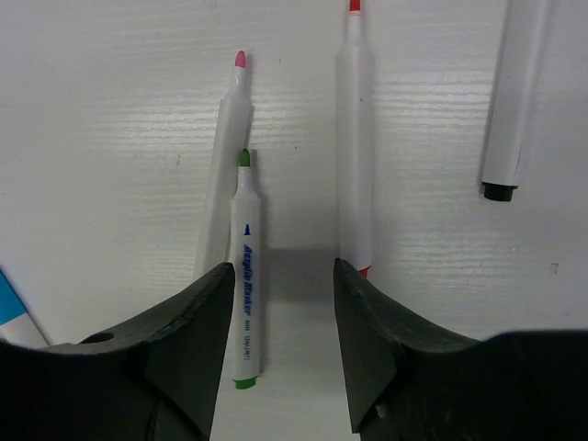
What's the z-distance of the black pen located at x=514, y=92 from the camera?
Answer: Relative to the camera, the black pen located at x=514, y=92 sits at a depth of 5.3 inches.
How far do I need to slide sideways to line up with the uncapped pink pen located at x=225, y=175?
Answer: Measured sideways from the fingers, the position of the uncapped pink pen located at x=225, y=175 is 1.0 inches left.
How far ahead of the fingertips is the red pen located at x=355, y=138, measured along the gripper's pointing direction?
Answer: In the gripper's forward direction, the gap from the tips to the red pen located at x=355, y=138 measures 1.5 inches.
How far in the gripper's pointing direction does the uncapped pink pen located at x=225, y=175 lie beyond the fingertips?
Answer: The approach-axis offset between the TCP and the uncapped pink pen located at x=225, y=175 is 1.4 inches.
Straight-line distance, gripper fingertips to the uncapped green pen located at x=245, y=276?
Answer: The distance separating the uncapped green pen located at x=245, y=276 from the fingertips is 0.9 inches.
